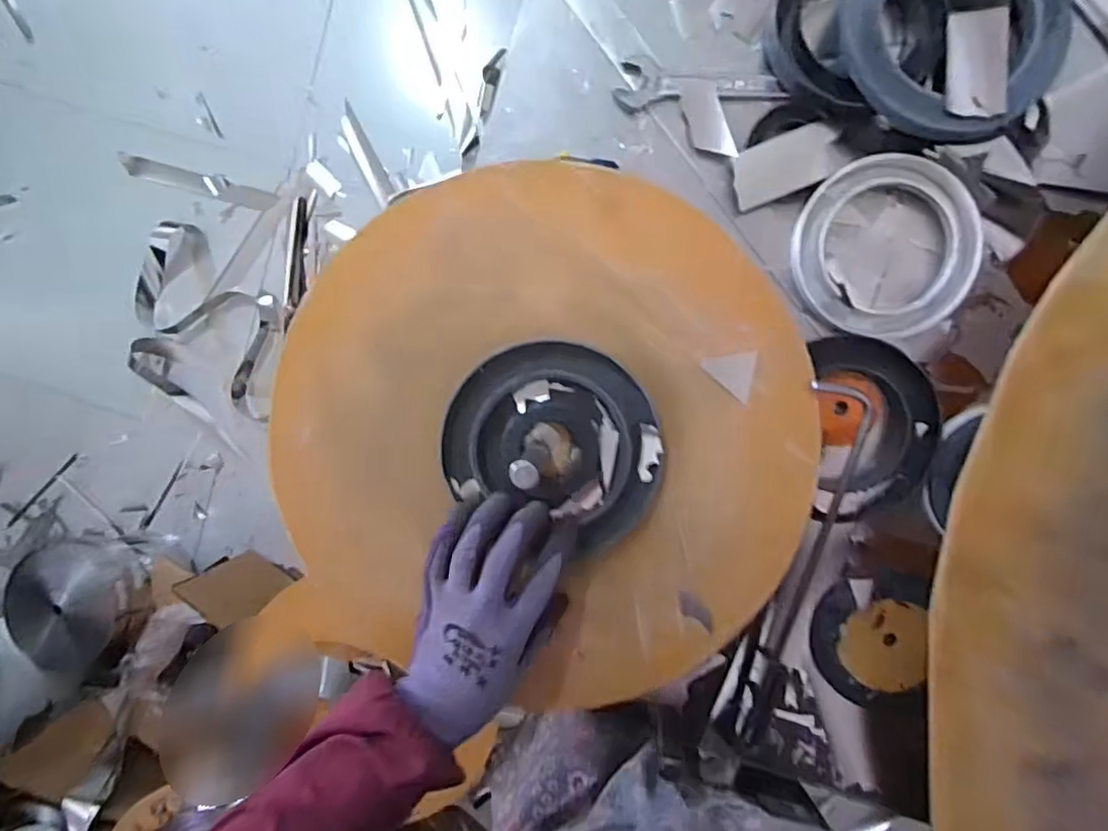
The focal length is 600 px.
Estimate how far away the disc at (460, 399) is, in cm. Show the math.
Edge pixels: (269, 433), (820, 433)
Physical size: about 40.0 cm
Size in the image = 820 - 269 = 551 px
Distance = focal length * physical size / size in the image = 600 * 40.0 / 551 = 43.6 cm
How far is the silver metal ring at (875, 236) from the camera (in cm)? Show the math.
Edge pixels: (789, 246), (984, 246)
Physical size: about 14.8 cm
Size in the image = 984 - 789 = 195 px
Distance = focal length * physical size / size in the image = 600 * 14.8 / 195 = 45.5 cm
